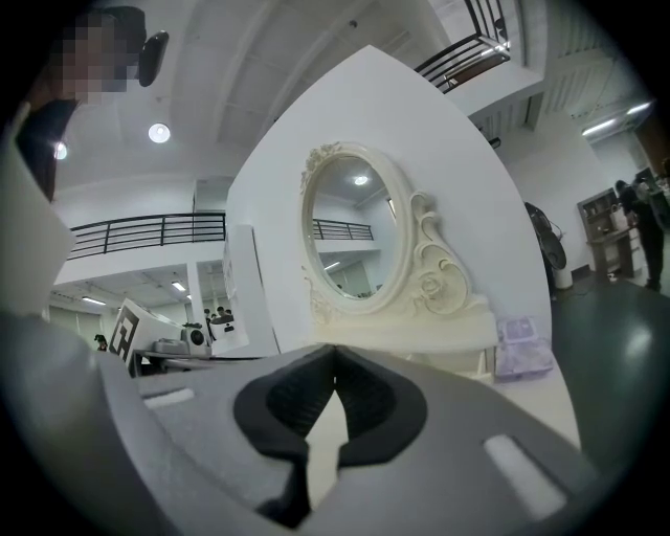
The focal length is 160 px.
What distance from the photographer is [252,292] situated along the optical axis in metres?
1.360

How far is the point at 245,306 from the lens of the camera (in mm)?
1284

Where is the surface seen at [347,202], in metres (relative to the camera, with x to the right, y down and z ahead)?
(0.040, -0.261, 0.599)

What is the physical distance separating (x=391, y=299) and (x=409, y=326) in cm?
9.5

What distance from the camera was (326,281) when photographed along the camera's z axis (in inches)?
27.83

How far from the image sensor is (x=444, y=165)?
324 mm

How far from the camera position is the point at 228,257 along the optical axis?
4.838 ft

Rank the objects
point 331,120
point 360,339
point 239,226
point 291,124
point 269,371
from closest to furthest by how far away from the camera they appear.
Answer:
1. point 269,371
2. point 360,339
3. point 331,120
4. point 291,124
5. point 239,226

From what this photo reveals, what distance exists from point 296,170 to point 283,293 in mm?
823

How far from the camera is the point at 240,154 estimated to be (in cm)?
404.9

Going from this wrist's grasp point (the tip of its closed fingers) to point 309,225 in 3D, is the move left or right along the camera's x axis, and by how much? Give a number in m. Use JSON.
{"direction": "left", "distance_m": 0.131}

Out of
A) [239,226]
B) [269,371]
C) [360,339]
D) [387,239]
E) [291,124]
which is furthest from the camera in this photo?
[239,226]

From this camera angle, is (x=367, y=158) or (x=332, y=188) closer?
(x=367, y=158)

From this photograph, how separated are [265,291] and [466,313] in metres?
1.482

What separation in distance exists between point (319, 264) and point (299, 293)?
274 millimetres

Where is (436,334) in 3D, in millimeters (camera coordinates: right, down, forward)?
(221, 148, 305)

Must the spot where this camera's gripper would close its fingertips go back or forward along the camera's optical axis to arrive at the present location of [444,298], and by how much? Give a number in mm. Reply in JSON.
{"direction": "forward", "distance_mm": 238}

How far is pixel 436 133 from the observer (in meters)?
0.317

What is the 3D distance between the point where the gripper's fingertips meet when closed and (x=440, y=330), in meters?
0.338

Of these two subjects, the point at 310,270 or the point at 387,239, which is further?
the point at 310,270

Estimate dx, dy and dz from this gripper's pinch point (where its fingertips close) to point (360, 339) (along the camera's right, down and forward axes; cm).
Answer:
(7.4, 14.9, 31.5)

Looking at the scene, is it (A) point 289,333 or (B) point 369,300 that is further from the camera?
(A) point 289,333

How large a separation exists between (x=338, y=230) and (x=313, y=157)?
0.350 meters

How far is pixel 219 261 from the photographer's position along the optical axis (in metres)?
3.136

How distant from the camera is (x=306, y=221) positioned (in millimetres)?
758

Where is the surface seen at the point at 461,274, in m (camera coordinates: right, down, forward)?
(0.285, 0.015, 0.309)

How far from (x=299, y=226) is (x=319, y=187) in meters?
0.211
